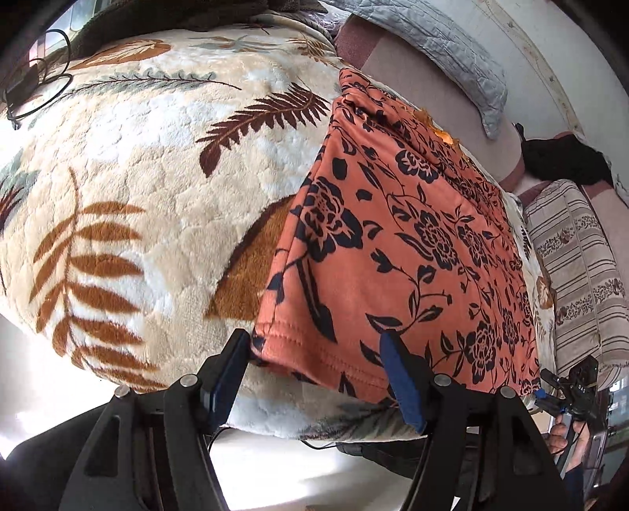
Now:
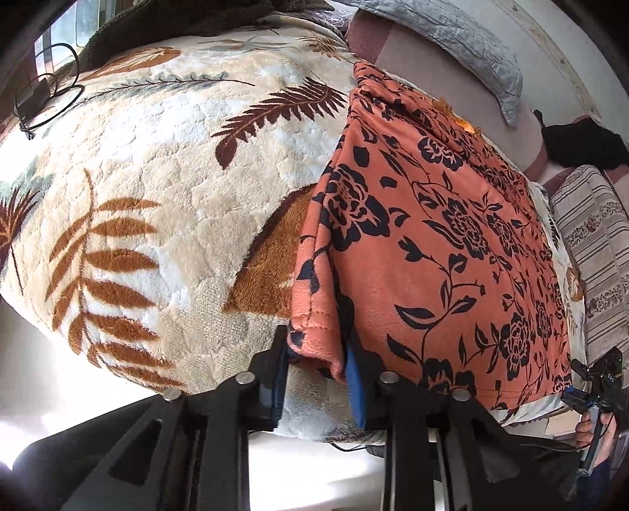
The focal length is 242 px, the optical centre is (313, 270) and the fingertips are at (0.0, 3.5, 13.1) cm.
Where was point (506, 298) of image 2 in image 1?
[473, 307]
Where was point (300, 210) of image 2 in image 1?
[279, 222]
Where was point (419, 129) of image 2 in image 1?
[398, 141]
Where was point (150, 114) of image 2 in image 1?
[136, 114]
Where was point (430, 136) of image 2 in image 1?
[408, 148]
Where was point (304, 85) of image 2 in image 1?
[290, 91]
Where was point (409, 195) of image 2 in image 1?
[384, 208]
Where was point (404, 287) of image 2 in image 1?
[375, 298]
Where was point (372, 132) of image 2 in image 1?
[352, 143]
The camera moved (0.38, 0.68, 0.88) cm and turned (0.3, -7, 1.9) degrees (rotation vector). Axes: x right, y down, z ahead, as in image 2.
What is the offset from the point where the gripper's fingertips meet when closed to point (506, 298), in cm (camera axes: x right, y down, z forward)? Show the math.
Same point in image 1: (473, 307)
Lens distortion: too large to triangulate
Estimated depth ~ 19.1 cm
Right of the camera ~ 20.1 cm
Down from the camera ~ 2.9 cm
From the fingertips = (right, down, depth) - fingertips = (20.1, 2.9, 19.1) - (0.0, 3.5, 13.1) = (20.1, -0.6, 6.0) cm
Between the fingers? no
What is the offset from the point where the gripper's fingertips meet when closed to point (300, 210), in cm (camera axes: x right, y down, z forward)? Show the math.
Same point in image 1: (279, 222)
Lens distortion: small
With the camera's turn undone = (279, 222) rotated by (-0.3, 7, -1.9) degrees = (307, 224)
Disparity in y = 224 - 210 = 14 px
Pixels from centre = 224 - 270 = -46 px
Depth = (focal length * move down - pixels from centre * move ahead) / disparity = (242 * 0.68 - (-46) * 0.88) / 14 = (164.56 - (-40.48)) / 14 = 205.04 / 14 = 14.6 cm
Right of the camera = (x - centre x) * depth / focal length = (300 - 313) * 14.6 / 242 = -0.8 cm
Down from the camera = (y - centre y) * depth / focal length = (210 - 270) * 14.6 / 242 = -3.6 cm
From the fingertips = (right, down, depth) - fingertips = (-0.8, -3.6, 14.6) - (0.0, 3.5, 13.1) = (-0.8, -7.1, 1.5) cm
Between the fingers? no
